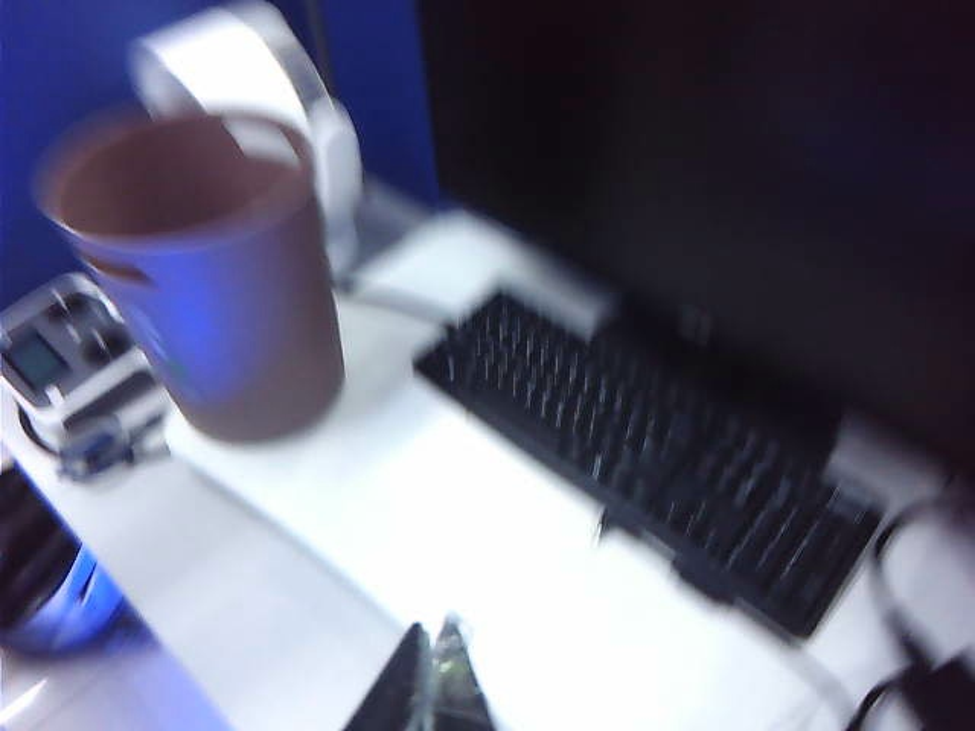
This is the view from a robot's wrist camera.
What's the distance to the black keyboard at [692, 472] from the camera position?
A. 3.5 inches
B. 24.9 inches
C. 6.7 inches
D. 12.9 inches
B
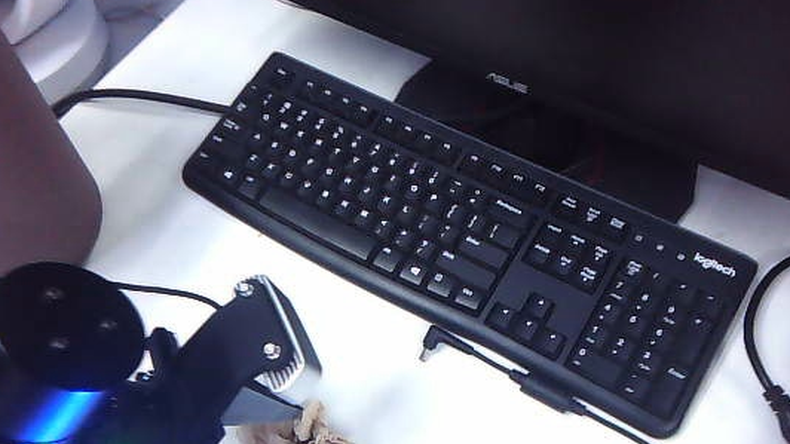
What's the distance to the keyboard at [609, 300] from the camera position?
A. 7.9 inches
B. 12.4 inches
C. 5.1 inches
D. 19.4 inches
D
